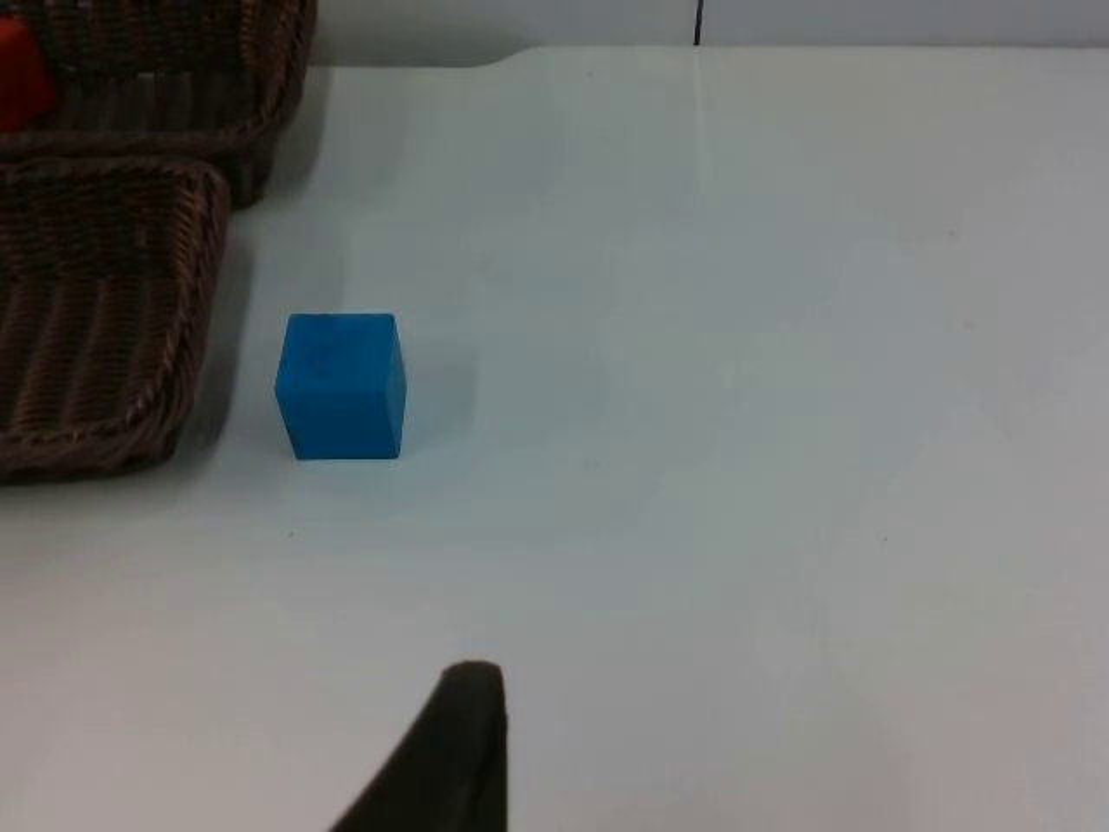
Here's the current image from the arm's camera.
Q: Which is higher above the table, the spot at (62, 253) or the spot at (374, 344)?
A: It's the spot at (374, 344).
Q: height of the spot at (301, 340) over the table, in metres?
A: Its height is 0.049 meters.
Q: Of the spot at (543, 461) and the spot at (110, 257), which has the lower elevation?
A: It's the spot at (543, 461).
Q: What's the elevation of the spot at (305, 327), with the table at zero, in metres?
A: Its height is 0.049 meters.
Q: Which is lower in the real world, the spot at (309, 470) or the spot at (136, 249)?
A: The spot at (309, 470) is lower.
